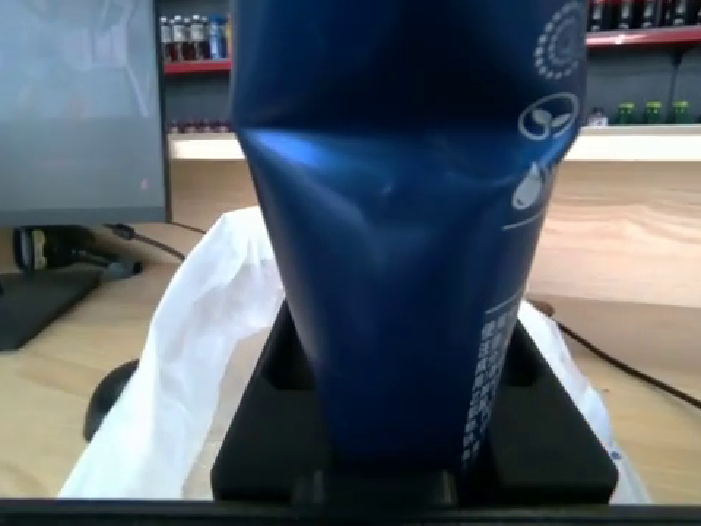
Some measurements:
the surface at (657,357) vs the surface at (307,453) farther: The surface at (657,357).
the surface at (2,56) distance from viewpoint: 17.8 inches.
more remote of the surface at (555,100) and the surface at (200,328): The surface at (200,328).
dist the surface at (657,357) to the surface at (200,328): 15.1 inches.
the surface at (15,132) observed depth: 18.6 inches.
